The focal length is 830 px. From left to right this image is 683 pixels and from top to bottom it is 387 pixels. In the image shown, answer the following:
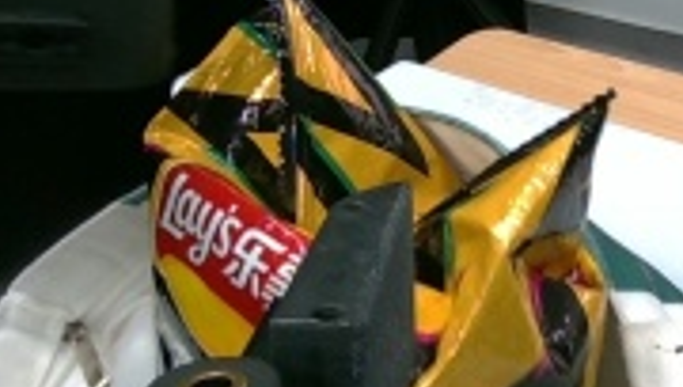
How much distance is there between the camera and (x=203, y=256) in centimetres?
18.3

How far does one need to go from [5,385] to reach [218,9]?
3.685 ft

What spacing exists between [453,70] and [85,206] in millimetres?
992

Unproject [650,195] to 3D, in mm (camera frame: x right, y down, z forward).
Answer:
(158, 1, 401)

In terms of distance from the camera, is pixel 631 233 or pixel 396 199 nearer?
pixel 396 199

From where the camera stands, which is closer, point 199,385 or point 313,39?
point 199,385

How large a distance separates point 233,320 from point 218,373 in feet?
0.333

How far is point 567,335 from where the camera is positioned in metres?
0.150

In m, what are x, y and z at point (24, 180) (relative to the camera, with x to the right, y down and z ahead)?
(-0.468, -0.020, 1.357)

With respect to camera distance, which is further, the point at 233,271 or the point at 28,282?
the point at 28,282

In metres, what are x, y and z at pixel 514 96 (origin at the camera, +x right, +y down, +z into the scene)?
(0.107, -0.060, 0.499)

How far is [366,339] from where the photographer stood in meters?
0.075

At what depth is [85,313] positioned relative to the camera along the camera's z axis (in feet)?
1.146

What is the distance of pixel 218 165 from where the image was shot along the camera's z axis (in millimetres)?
191

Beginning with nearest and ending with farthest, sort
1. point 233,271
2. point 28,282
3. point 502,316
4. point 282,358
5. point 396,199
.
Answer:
point 282,358, point 396,199, point 502,316, point 233,271, point 28,282

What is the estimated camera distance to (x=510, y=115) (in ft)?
1.579

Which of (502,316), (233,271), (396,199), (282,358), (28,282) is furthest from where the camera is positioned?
(28,282)

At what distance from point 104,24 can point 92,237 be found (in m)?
0.151

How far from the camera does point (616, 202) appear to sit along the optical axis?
0.402 meters

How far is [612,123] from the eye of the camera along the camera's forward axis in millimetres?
480

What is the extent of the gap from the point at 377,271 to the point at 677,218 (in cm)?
33.9

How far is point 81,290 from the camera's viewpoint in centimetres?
34.5
